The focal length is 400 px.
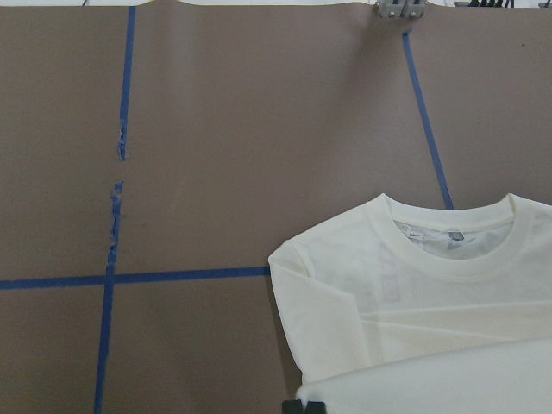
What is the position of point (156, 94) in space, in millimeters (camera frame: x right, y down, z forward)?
(-159, -152, 531)

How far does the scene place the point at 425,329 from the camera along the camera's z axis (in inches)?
16.97

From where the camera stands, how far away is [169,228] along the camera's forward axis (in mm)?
462

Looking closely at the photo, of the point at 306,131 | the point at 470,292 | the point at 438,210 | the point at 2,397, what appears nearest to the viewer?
the point at 2,397

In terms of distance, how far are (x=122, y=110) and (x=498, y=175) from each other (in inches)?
19.31

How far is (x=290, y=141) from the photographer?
515 mm

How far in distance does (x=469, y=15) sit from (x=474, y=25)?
2.2cm

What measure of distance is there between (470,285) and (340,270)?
0.15 meters

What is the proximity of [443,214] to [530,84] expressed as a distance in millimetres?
265

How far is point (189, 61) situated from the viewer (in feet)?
1.82

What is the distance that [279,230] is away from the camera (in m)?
0.47

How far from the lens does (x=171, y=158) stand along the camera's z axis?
496 millimetres

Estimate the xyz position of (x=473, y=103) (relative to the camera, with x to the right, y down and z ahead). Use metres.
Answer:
(0.275, -0.148, 0.558)

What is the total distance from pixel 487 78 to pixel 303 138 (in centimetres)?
29.2

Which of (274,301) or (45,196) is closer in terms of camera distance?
(274,301)

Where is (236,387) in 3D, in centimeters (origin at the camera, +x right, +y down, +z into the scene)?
(-4.0, 17.8, 40.1)

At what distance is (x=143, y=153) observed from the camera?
1.628 ft

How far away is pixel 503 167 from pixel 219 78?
0.39 metres

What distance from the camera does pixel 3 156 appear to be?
48.4 centimetres

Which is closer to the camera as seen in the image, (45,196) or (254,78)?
(45,196)

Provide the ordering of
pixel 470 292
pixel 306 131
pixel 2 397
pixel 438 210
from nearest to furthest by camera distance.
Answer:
pixel 2 397
pixel 470 292
pixel 438 210
pixel 306 131

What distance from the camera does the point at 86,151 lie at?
0.49 m

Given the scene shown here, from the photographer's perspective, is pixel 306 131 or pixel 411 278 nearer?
pixel 411 278
